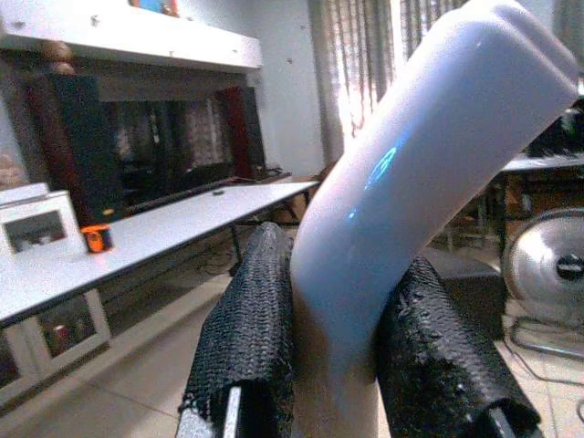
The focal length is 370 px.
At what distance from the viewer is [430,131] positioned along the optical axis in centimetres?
6.3

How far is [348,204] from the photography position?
0.067m

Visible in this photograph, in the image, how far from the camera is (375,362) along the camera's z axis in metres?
0.075

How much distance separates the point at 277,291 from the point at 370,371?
0.086 feet

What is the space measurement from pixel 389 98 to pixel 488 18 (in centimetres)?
2.0

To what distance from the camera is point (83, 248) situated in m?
1.180

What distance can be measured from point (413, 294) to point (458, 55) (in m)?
0.042

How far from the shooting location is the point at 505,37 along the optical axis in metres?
0.061

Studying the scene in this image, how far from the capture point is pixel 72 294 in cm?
84.4

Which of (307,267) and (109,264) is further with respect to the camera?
(109,264)

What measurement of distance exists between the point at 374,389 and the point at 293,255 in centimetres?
3.4

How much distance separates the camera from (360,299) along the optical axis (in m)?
0.068

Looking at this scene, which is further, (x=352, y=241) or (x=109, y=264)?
(x=109, y=264)

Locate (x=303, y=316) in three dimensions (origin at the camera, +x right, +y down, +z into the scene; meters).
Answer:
(0.002, 0.020, 0.074)

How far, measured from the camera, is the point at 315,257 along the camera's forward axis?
7.1 cm

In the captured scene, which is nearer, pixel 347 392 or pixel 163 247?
pixel 347 392

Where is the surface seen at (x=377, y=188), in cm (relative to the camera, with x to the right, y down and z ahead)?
(1.5, -0.5, 6.5)

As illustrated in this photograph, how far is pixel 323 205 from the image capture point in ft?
0.239

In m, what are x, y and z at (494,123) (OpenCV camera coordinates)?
(0.034, -0.016, 0.063)

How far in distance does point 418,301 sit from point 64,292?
946 mm
